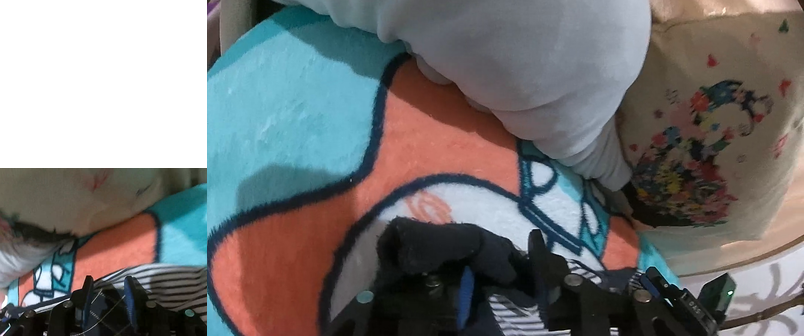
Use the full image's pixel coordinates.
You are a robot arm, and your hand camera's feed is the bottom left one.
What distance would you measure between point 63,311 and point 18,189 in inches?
3.47

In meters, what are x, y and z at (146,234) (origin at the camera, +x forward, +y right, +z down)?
(0.143, 0.049, -0.019)

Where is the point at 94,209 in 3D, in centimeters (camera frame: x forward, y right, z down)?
(12.3, -0.9, -4.2)

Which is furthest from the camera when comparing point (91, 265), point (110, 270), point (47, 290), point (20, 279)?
point (20, 279)

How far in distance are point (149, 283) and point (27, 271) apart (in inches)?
11.50

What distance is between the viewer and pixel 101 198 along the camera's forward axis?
4.39 inches

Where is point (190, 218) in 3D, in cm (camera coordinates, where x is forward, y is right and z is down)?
(11.5, 9.5, -3.5)

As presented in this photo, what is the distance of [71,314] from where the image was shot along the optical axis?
77 mm

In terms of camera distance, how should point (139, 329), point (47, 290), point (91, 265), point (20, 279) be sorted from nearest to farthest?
point (139, 329)
point (91, 265)
point (47, 290)
point (20, 279)

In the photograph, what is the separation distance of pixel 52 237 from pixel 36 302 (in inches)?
7.30

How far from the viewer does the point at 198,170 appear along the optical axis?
11.8cm

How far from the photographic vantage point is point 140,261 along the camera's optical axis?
13.7cm

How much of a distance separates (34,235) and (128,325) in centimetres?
14.2

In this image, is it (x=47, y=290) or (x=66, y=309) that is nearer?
(x=66, y=309)

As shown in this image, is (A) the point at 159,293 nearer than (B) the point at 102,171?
No

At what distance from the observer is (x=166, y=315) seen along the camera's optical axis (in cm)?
6.6

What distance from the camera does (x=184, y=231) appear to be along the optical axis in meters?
0.116

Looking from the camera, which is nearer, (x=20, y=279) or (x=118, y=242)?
(x=118, y=242)

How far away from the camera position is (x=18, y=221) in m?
0.102

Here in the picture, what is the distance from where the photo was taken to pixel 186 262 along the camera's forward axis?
4.19 inches

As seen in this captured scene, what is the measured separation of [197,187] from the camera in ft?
0.396

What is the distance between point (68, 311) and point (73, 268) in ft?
0.421

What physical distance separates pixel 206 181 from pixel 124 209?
0.133 m
